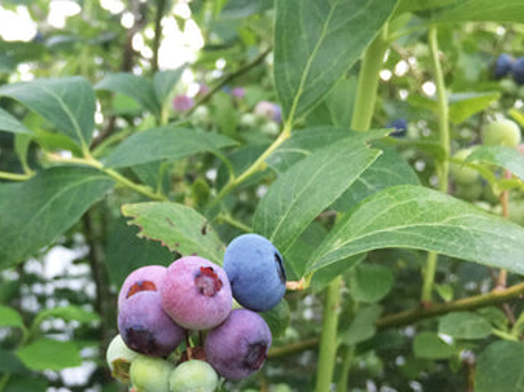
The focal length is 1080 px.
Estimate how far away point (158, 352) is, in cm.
21.1
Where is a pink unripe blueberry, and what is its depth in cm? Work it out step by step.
Position in the image: (197, 294)
Edges: (175, 261), (217, 324)
Size in pixels = √((217 - 175)² + (324 - 261)²) = 76 px
True size ≈ 1.4 cm
Distance = focal length · true size / size in pixels = 1080 · 1.4 / 76 = 19.9 cm
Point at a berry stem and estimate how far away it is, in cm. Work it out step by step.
Position in the image: (445, 152)
Edges: (427, 303), (433, 25)
Size in pixels = √((433 - 427)² + (303 - 25)²) = 278 px
True size ≈ 8.4 cm
Distance = focal length · true size / size in pixels = 1080 · 8.4 / 278 = 32.6 cm
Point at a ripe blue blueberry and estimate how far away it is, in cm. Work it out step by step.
Position in the image: (255, 272)
Edges: (241, 235), (268, 309)
Size in pixels = √((268 - 241)² + (309 - 235)²) = 79 px
True size ≈ 1.5 cm
Distance = focal length · true size / size in pixels = 1080 · 1.5 / 79 = 20.5 cm
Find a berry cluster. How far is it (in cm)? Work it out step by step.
Position in the image: (195, 326)
Edges: (130, 388), (275, 249)
Size in pixels = √((275 - 130)² + (388 - 249)²) = 201 px
True size ≈ 3.9 cm
Distance = focal length · true size / size in pixels = 1080 · 3.9 / 201 = 21.0 cm
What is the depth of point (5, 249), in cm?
31.5
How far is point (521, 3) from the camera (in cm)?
25.8
